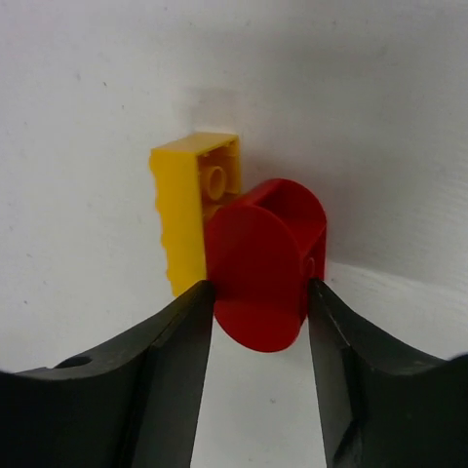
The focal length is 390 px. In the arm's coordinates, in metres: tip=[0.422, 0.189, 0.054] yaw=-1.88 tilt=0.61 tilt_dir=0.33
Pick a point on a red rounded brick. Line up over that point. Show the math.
Red rounded brick: pixel (262, 268)
Where the gripper would land: (260, 286)
Offset right in the picture ~ 0.005 m
Offset up in the picture ~ 0.012 m
Picture right, in the arm's axes = (cos(yaw), sin(yaw)) = (cos(-1.88), sin(-1.88)) = (-0.304, -0.953)
Picture up, in the arm's axes = (-sin(yaw), cos(yaw)) = (0.953, -0.304)
Move = offset right * picture right + offset up * picture up = 0.005 * (-0.304, -0.953) + 0.012 * (0.953, -0.304) = (0.010, -0.008) m
Target = tip + move = (0.422, 0.189) + (0.010, -0.008) = (0.432, 0.181) m
Length of the move = sqrt(0.010**2 + (-0.008)**2) = 0.013 m
Lined up before moving (within 0.02 m)? 0.013 < 0.02, so yes
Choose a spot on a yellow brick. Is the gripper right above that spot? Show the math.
Yellow brick: pixel (194, 195)
Where the gripper would land: (260, 286)
Offset right in the picture ~ -0.020 m
Offset up in the picture ~ 0.037 m
Picture right, in the arm's axes = (cos(yaw), sin(yaw)) = (cos(-1.88), sin(-1.88)) = (-0.304, -0.953)
Picture up, in the arm's axes = (-sin(yaw), cos(yaw)) = (0.953, -0.304)
Move = offset right * picture right + offset up * picture up = -0.020 * (-0.304, -0.953) + 0.037 * (0.953, -0.304) = (0.041, 0.008) m
Target = tip + move = (0.422, 0.189) + (0.041, 0.008) = (0.463, 0.197) m
Length of the move = sqrt(0.041**2 + 0.008**2) = 0.042 m
Lined up (within 0.02 m)? 0.042 >= 0.02, so no
